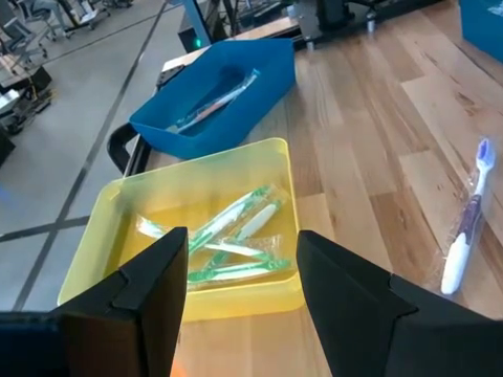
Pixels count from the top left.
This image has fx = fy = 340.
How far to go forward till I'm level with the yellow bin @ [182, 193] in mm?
About 340 millimetres, forward only.

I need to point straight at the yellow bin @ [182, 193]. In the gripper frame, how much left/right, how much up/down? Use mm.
Go 54 millimetres left and 106 millimetres down.

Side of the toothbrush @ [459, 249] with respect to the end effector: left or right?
The toothbrush @ [459, 249]? right.

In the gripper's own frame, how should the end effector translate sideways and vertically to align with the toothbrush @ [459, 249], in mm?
Move the gripper 201 millimetres right and 90 millimetres down.

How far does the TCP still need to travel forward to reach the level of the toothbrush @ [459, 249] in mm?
Roughly 158 millimetres.

